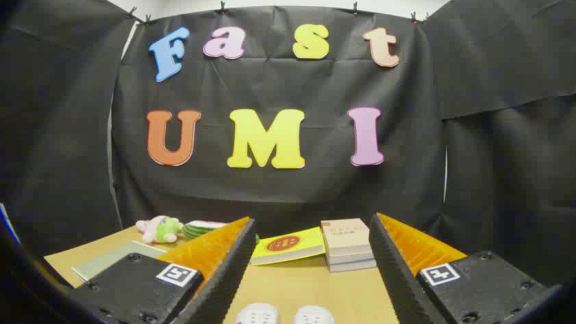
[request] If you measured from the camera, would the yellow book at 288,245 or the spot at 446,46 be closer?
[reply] yellow book at 288,245
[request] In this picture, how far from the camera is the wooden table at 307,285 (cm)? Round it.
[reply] 57
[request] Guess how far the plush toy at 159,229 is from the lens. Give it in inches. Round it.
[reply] 33
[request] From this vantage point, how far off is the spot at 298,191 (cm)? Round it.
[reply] 111
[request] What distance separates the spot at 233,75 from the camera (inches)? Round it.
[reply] 47
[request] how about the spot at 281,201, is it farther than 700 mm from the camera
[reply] yes
